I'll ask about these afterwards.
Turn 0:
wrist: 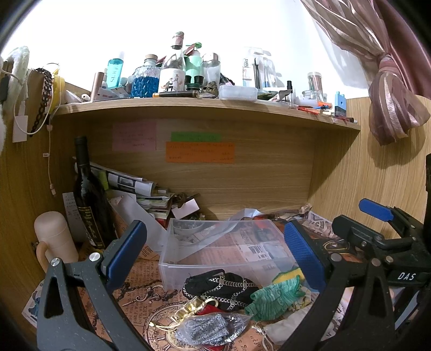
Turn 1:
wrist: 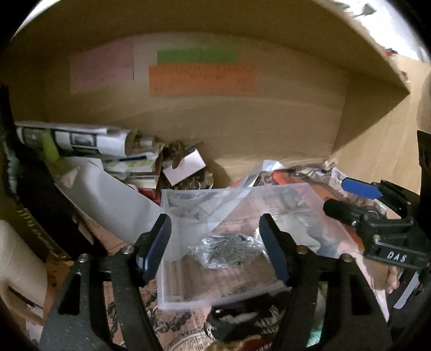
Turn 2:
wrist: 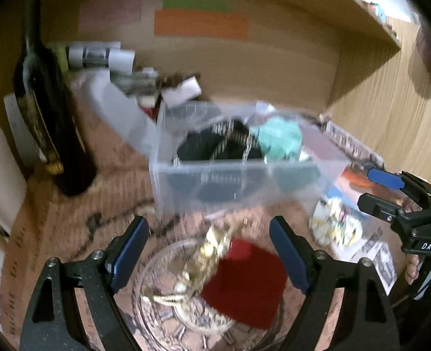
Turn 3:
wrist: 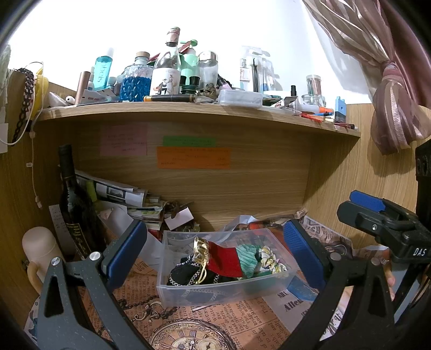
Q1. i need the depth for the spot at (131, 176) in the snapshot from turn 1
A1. 222 millimetres or so.

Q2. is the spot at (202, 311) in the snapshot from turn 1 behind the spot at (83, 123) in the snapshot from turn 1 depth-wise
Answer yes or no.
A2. No

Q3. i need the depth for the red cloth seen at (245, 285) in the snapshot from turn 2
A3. The depth is 133 millimetres.

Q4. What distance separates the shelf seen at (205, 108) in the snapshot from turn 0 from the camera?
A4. Around 272 millimetres.

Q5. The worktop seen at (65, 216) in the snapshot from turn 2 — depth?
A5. It's 166 millimetres away.

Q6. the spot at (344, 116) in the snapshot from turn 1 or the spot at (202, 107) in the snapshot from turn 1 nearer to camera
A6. The spot at (202, 107) in the snapshot from turn 1 is nearer the lens.

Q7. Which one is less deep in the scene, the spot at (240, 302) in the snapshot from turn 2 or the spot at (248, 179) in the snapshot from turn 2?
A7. The spot at (240, 302) in the snapshot from turn 2.

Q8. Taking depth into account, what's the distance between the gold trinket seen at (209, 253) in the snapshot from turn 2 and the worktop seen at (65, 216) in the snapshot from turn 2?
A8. Close to 194 millimetres.

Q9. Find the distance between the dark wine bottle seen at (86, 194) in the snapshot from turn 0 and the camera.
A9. 241 millimetres, roughly.

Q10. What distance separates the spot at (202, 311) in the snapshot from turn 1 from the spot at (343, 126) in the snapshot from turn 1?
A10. Approximately 562 millimetres.

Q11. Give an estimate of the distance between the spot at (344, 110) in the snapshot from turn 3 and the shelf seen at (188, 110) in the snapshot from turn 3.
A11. Estimated: 449 millimetres.

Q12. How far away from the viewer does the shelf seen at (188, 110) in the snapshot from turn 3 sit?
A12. About 223 millimetres from the camera.

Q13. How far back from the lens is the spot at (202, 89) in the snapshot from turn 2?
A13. The depth is 377 millimetres.

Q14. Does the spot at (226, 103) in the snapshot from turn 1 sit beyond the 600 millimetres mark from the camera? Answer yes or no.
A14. No

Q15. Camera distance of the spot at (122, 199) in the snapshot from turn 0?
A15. Its depth is about 332 millimetres.

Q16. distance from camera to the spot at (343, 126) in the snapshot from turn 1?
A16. I'd estimate 376 millimetres.

